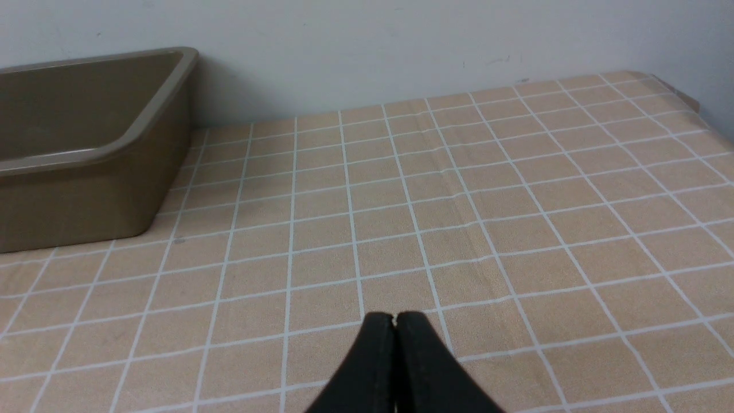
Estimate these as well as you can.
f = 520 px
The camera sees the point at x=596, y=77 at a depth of 575 mm.
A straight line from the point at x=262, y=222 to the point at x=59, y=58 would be 305 mm long.
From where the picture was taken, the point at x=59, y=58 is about 532 mm away.
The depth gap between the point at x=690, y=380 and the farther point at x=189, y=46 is 257 mm.
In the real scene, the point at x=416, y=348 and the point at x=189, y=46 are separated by 508 mm, point to point.
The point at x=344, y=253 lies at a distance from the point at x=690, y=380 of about 223 mm.
